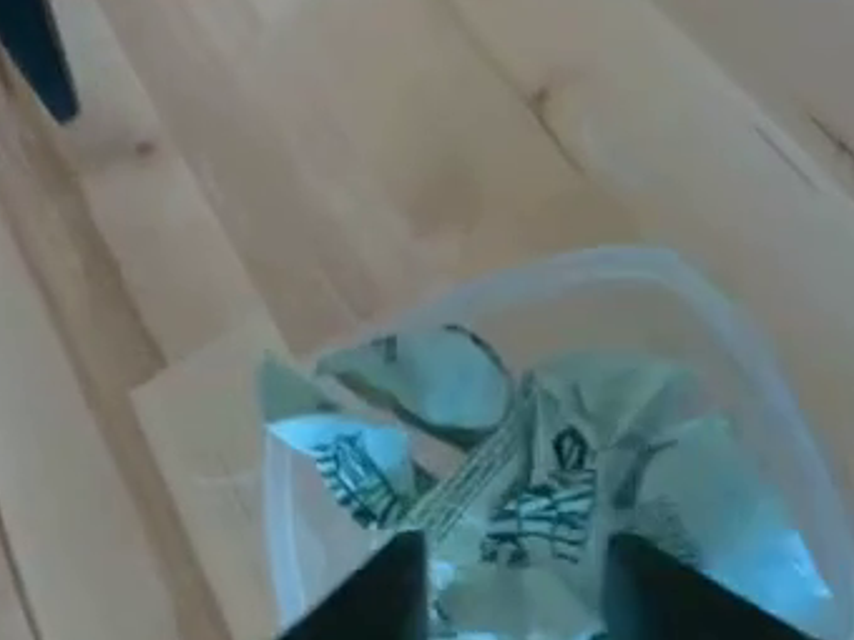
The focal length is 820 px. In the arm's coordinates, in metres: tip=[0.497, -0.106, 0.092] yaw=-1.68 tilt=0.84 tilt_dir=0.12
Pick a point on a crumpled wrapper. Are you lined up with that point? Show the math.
Crumpled wrapper: at (511, 480)
Where the gripper would land if it went straight down: (545, 611)
Offset right in the image ≈ -0.004 m
Offset up in the image ≈ 0.022 m
Image right, in the arm's axes = (cos(yaw), sin(yaw)) = (cos(-1.68), sin(-1.68)) = (-0.109, -0.994)
Image up, in the arm's axes = (-sin(yaw), cos(yaw)) = (0.994, -0.109)
Move = offset right × image right + offset up × image up = -0.004 × (-0.109, -0.994) + 0.022 × (0.994, -0.109) = (0.022, 0.002) m
Target = tip + move = (0.497, -0.106) + (0.022, 0.002) = (0.519, -0.104) m
Distance to move = √(0.022² + 0.002²) = 0.022 m
Lined up (within 0.02 m)? 0.022 ≥ 0.02, so no
